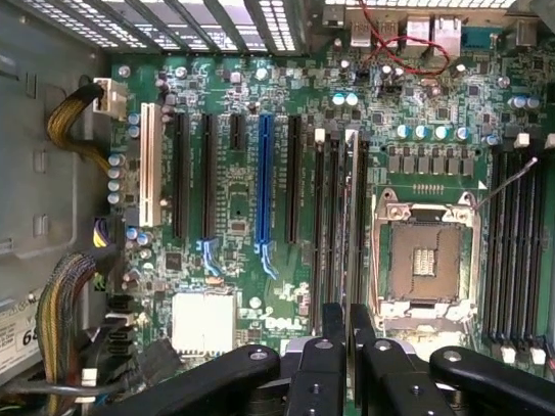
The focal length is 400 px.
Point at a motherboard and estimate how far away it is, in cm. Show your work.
Position in the image: (280, 187)
Edge pixels: (109, 195), (554, 205)
Apparent size = sqrt((554 - 109)^2 + (205 - 195)^2) = 445 px
True size ≈ 31.5 cm
Distance = focal length * true size / apparent size = 400 * 31.5 / 445 = 28.3 cm
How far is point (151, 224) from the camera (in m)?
0.279
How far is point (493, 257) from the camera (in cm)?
28.5
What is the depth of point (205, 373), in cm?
9.4
